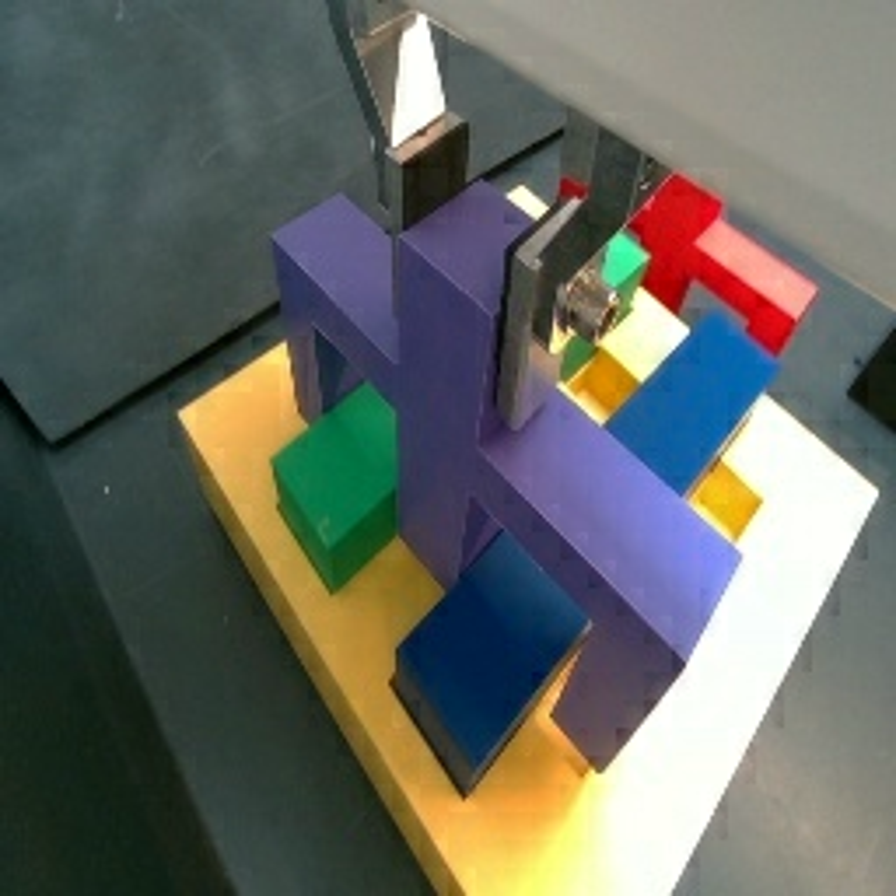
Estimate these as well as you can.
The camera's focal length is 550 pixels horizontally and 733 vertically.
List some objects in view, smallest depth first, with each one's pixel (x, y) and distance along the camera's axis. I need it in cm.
blue block: [481, 659]; 17.3 cm
yellow board: [537, 824]; 17.8 cm
green block: [337, 477]; 20.2 cm
blue block: [680, 418]; 23.0 cm

